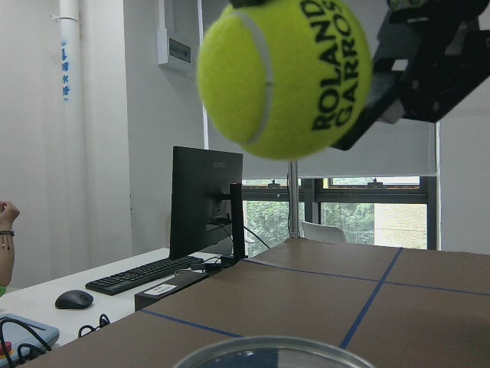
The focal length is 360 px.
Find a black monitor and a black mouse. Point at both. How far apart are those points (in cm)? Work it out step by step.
Black monitor: pixel (207, 175), depth ≈ 113.7 cm
Black mouse: pixel (72, 299), depth ≈ 100.8 cm
Difference in the image plane ≈ 51.1 cm
Depth difference = 113.7 - 100.8 = 12.9 cm
Straight-line distance = sqrt(difference in the image plane^2 + depth difference^2) = sqrt(51.1^2 + 12.9^2) = 52.7 cm
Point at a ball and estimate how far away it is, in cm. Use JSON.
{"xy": [285, 67], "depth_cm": 12.0}
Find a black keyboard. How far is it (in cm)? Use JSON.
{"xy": [111, 285], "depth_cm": 113.9}
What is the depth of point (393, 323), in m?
0.63
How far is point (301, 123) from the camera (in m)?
0.13
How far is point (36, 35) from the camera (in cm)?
229.6
